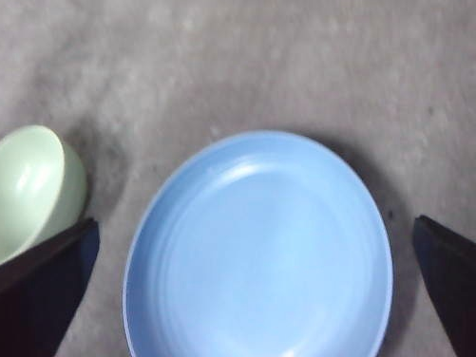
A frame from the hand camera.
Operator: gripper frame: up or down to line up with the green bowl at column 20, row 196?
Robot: Down.
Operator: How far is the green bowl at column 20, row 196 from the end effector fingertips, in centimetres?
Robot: ~43.1 cm.
